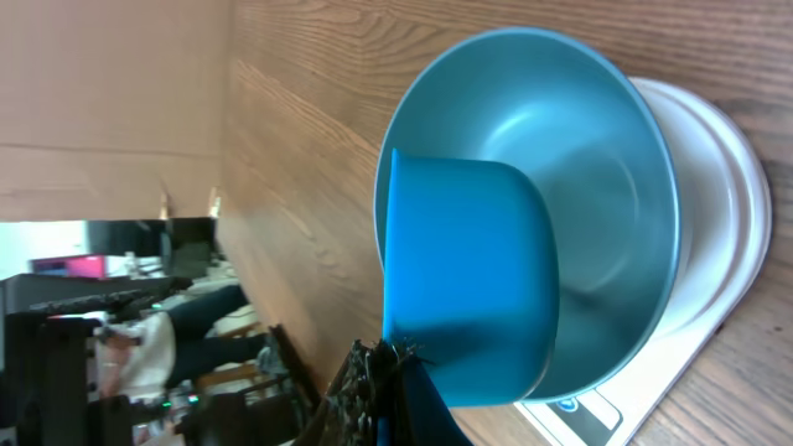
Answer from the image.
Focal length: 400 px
* **distance camera to the blue scoop at pixel [472, 274]:** 10.4 cm
* **the blue scoop at pixel [472, 274] width estimate:** 4.7 cm
* **distance camera to the teal bowl at pixel [522, 100]:** 22.4 cm
